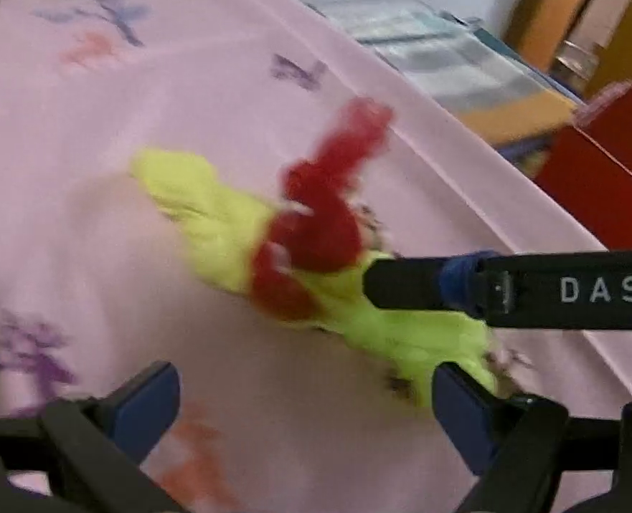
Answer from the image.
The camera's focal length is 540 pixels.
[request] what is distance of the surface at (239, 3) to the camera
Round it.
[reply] 20 inches
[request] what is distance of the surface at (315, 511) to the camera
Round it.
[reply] 8 inches
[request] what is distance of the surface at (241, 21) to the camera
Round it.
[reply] 19 inches
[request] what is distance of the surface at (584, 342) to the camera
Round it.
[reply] 12 inches
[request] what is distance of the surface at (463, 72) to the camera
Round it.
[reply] 27 inches
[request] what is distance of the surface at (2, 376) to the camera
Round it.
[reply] 8 inches
